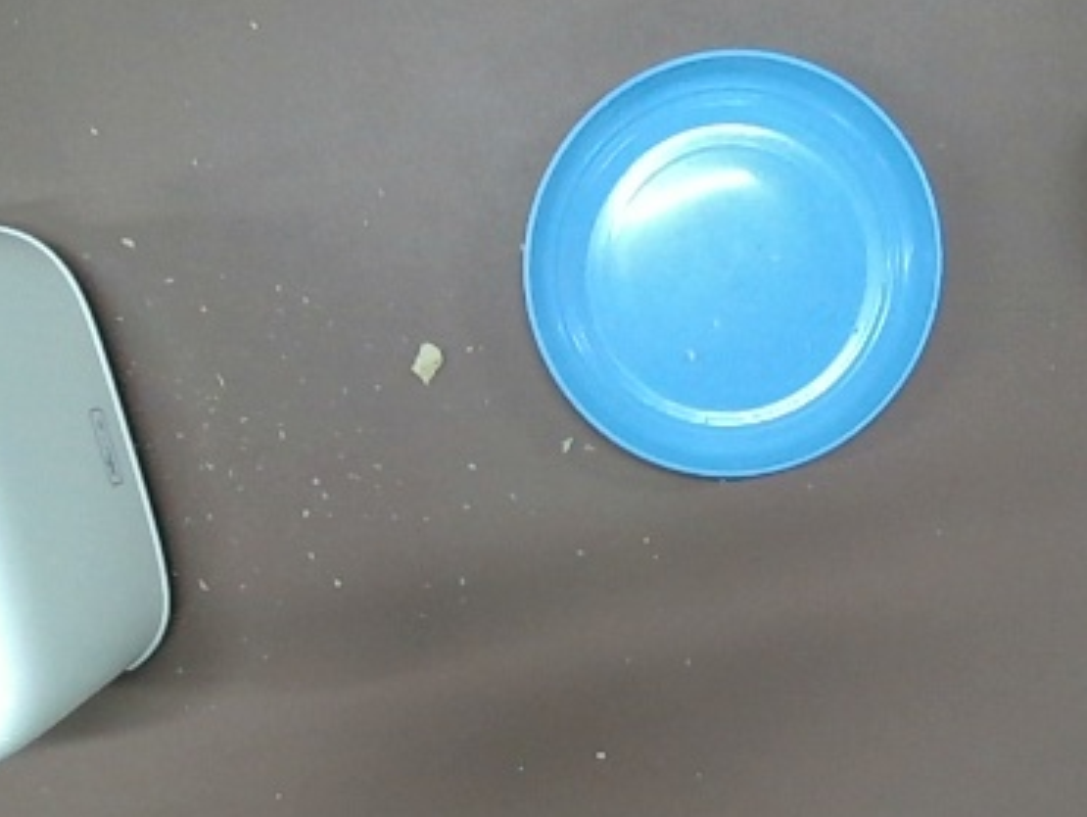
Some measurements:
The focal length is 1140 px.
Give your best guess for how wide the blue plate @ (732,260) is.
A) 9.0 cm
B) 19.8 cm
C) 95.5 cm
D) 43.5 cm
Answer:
B
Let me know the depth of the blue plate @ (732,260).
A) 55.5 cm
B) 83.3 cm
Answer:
A
